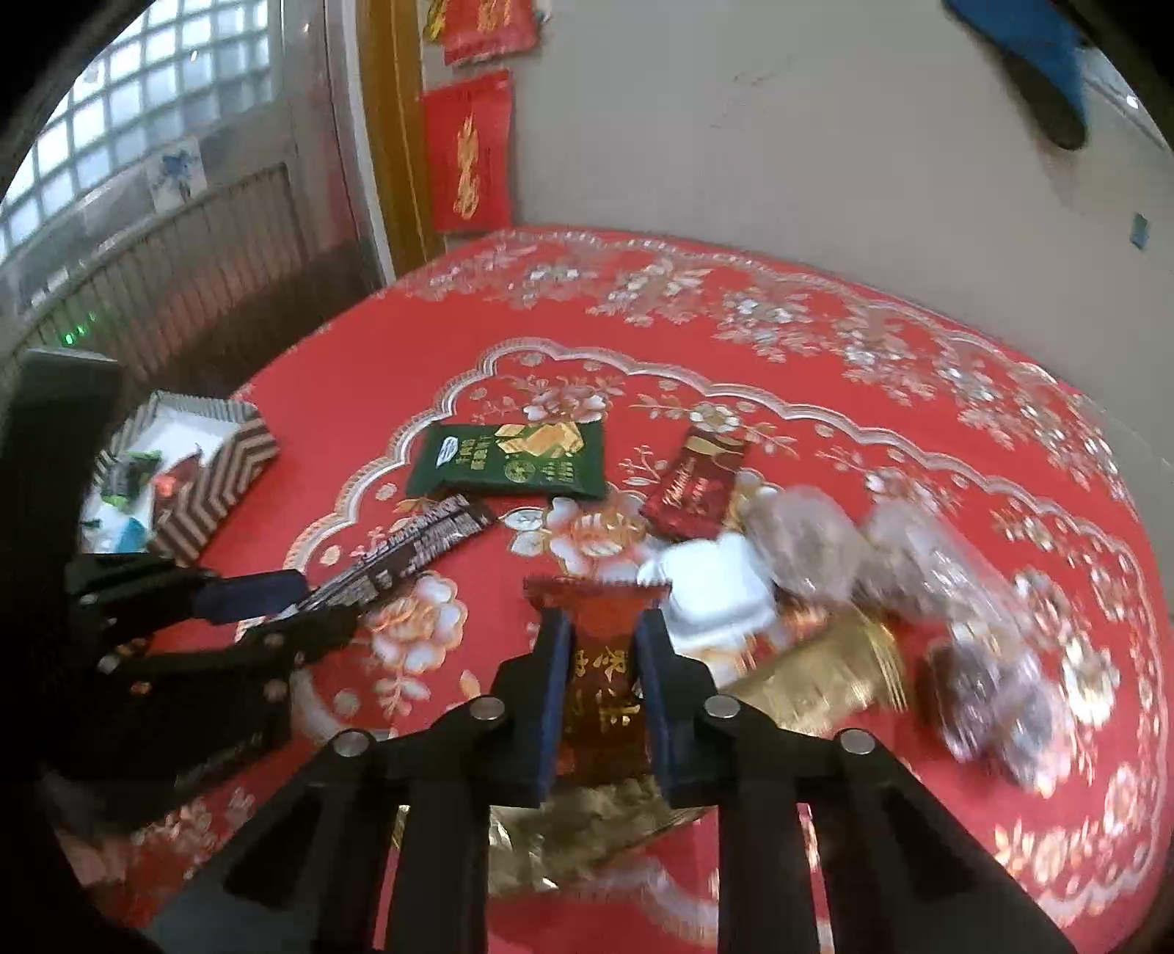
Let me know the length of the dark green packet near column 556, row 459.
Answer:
9.5 centimeters
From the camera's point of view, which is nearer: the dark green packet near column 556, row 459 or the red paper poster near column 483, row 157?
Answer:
the dark green packet
